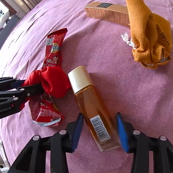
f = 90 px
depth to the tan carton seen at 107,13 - 6 inches
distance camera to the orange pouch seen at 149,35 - 3 inches
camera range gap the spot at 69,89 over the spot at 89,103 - 2 inches
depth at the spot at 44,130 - 6 inches
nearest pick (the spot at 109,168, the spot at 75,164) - The spot at 109,168
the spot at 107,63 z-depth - 6 inches
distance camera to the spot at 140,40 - 3 inches
